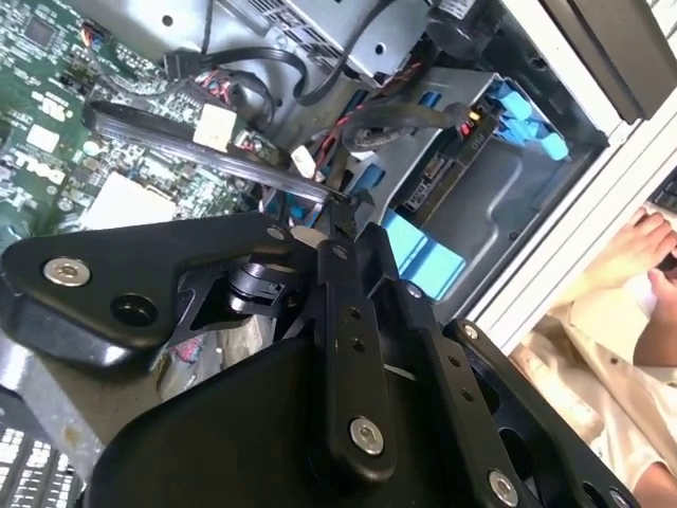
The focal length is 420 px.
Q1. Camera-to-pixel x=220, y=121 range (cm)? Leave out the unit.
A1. 15.7

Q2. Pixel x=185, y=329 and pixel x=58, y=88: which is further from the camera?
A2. pixel x=58, y=88

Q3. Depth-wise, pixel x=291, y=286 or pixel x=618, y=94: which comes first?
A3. pixel x=291, y=286

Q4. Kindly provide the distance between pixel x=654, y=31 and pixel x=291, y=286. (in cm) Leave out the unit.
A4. 19.0

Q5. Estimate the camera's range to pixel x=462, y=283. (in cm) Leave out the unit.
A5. 23.0

